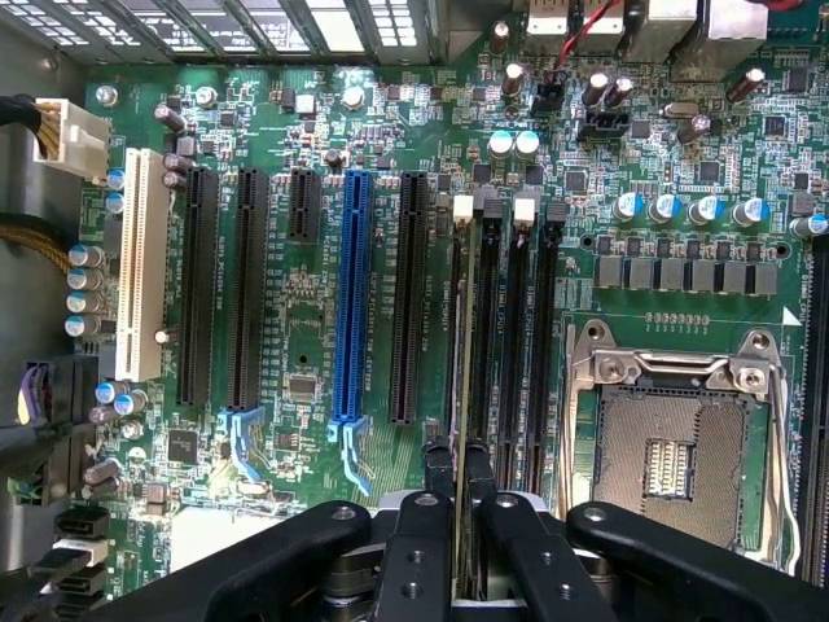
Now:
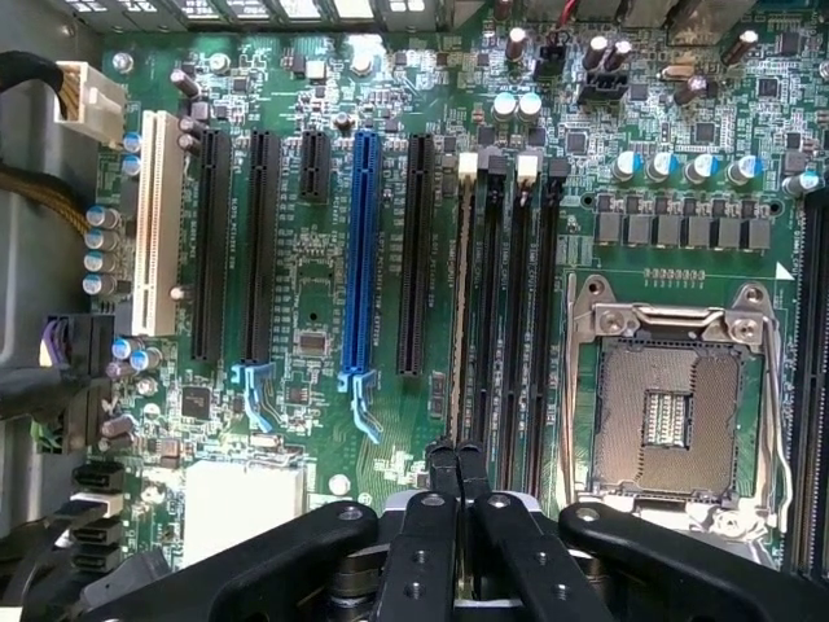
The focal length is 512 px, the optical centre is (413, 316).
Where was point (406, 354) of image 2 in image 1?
[398, 401]
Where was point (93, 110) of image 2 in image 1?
[75, 148]
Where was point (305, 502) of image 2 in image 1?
hidden
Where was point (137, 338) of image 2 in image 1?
[122, 382]
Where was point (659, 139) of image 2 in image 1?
[662, 178]
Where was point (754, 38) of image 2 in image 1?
[761, 76]
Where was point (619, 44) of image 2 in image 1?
[620, 82]
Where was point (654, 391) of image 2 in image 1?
[656, 441]
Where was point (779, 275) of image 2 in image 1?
[786, 320]
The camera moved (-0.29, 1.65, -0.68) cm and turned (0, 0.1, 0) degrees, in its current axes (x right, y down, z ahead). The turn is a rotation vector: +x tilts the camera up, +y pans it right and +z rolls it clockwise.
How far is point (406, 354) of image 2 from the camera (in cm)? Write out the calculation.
Same point in image 1: (398, 401)
Lens distortion: small
Corrected for the turn = (398, 401) rotated by (0, -0.1, 0) degrees = (397, 401)
Parallax in y = 401 − 354 = 47 px
Pixels from centre = 401 − 316 = 85 px
Depth = (focal length × move down − pixels from centre × move ahead) / parallax = (512 × 1.65 − 85 × (-0.68)) / 47 = (844.8 − (-57.8)) / 47 = 902.6 / 47 = 19.2 cm
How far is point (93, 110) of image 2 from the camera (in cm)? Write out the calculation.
Same point in image 1: (75, 148)
Lens distortion: small
Corrected for the turn = (75, 148) rotated by (0, -0.1, 0) degrees = (74, 148)
Parallax in y = 148 − 110 = 38 px
Pixels from centre = 148 − 316 = -168 px
Depth = (focal length × move down − pixels from centre × move ahead) / parallax = (512 × 1.65 − (-168) × (-0.68)) / 38 = (844.8 − 114.24) / 38 = 730.56 / 38 = 19.2 cm
